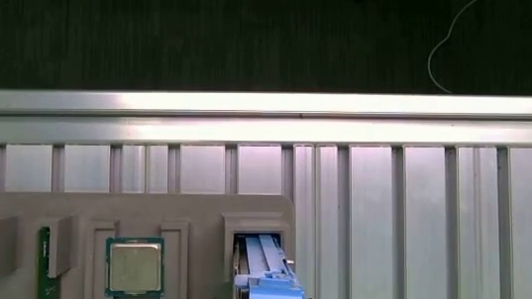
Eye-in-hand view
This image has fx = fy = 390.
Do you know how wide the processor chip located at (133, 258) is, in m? 0.035 m
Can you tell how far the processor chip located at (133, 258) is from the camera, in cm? 24.4 cm
